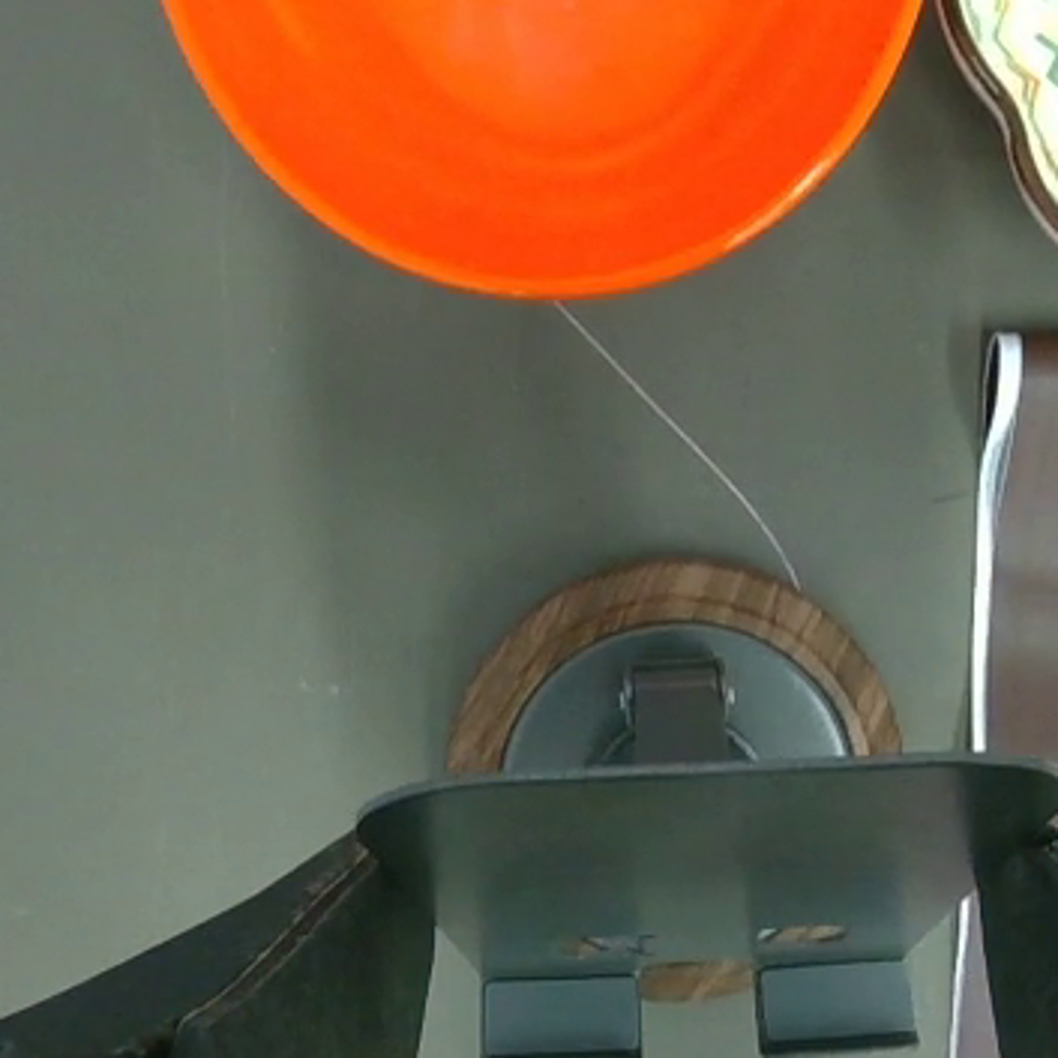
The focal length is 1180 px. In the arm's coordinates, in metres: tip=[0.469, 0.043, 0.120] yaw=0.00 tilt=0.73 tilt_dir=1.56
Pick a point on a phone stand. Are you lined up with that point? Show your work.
Phone stand: pixel (687, 819)
Spot straight below the gripper: (709, 835)
Offset right in the picture ~ -0.002 m
Offset up in the picture ~ 0.012 m
Picture right, in the arm's axes = (cos(yaw), sin(yaw)) = (cos(0.00), sin(0.00)) = (1.000, 0.000)
Picture up, in the arm's axes = (-sin(yaw), cos(yaw)) = (0.000, 1.000)
Move = offset right * picture right + offset up * picture up = -0.002 * (1.000, 0.000) + 0.012 * (0.000, 1.000) = (-0.002, 0.012) m
Goal = tip + move = (0.469, 0.043) + (-0.002, 0.012) = (0.467, 0.055) m
Length of the move = sqrt((-0.002)**2 + 0.012**2) = 0.012 m
Lined up (within 0.02 m)? 0.012 < 0.02, so yes
